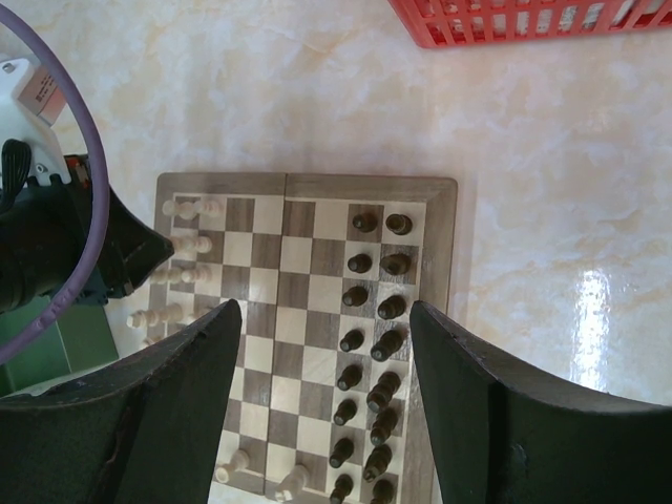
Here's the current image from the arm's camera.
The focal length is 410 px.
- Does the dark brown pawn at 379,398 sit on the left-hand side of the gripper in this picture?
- No.
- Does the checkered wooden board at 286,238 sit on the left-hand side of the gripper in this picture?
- Yes.
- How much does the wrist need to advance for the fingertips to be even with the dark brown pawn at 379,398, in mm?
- Looks like 28 millimetres.
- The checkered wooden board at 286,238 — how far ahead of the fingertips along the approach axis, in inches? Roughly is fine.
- Estimated 6 inches.
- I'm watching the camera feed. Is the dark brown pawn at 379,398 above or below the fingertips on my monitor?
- The dark brown pawn at 379,398 appears below the fingertips in the 2D image.
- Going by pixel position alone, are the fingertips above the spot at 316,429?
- Yes.
